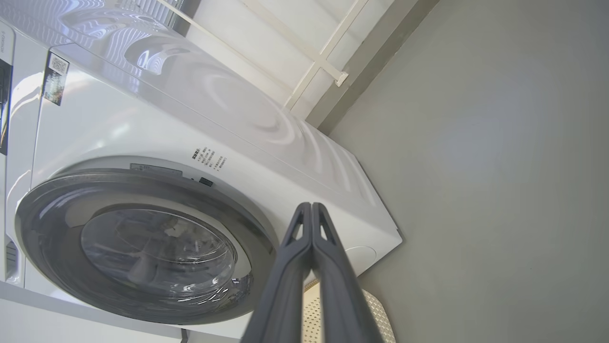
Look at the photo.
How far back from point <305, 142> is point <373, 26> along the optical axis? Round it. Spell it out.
forty-eight centimetres
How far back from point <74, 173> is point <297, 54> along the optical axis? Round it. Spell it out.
seventy-two centimetres
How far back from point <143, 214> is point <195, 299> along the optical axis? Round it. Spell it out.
fourteen centimetres
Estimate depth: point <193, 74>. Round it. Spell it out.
forty-four centimetres
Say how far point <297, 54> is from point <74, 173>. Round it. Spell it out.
ninety-two centimetres
